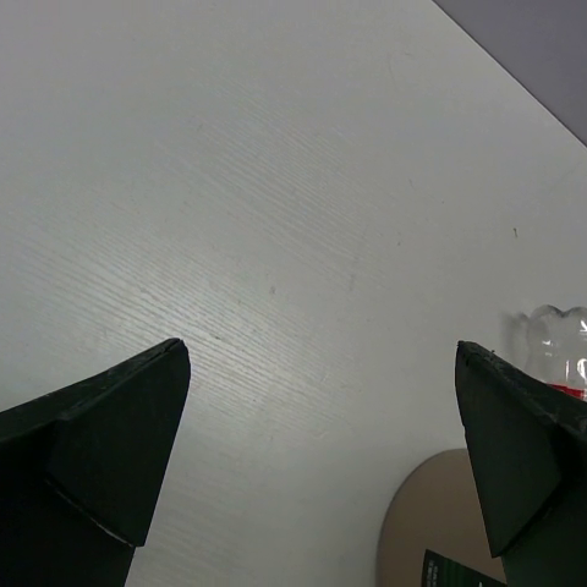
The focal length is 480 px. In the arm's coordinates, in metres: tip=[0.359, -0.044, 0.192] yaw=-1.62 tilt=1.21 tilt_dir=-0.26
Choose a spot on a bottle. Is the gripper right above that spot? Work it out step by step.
Bottle: at (564, 339)
Going straight down, the gripper lands at: (188, 391)
Error right in the picture ~ 0.305 m
Error up in the picture ~ 0.056 m
Picture right, in the arm's axes = (cos(yaw), sin(yaw)) = (cos(-1.62), sin(-1.62)) = (-0.049, -0.999)
Picture up, in the arm's axes = (-sin(yaw), cos(yaw)) = (0.999, -0.049)
Move = error right * picture right + error up * picture up = 0.305 * (-0.049, -0.999) + 0.056 * (0.999, -0.049) = (0.041, -0.307) m
Goal = tip + move = (0.359, -0.044) + (0.041, -0.307) = (0.400, -0.351) m
Length of the move = sqrt(0.041**2 + (-0.307)**2) = 0.310 m
Lined up (within 0.02 m)? 0.310 >= 0.02, so no
